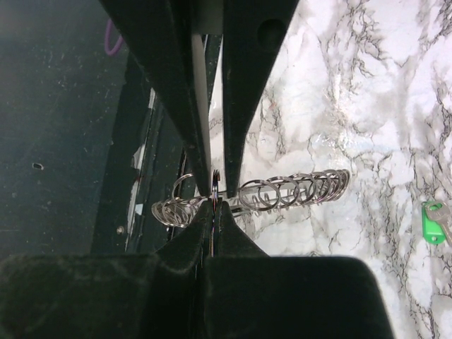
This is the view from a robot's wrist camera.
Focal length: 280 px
Along where the gripper points, the separation between its tips and the silver key at x=440, y=215 is 84 millimeters.
Along where the gripper points, the separation between its tips and the green key at x=432, y=231 is 69 millimeters.
The green key at x=432, y=231 lies to the gripper's right.
Lining my fingers up with the silver key at x=440, y=215 takes a sideways move of 255 millimeters to the right.
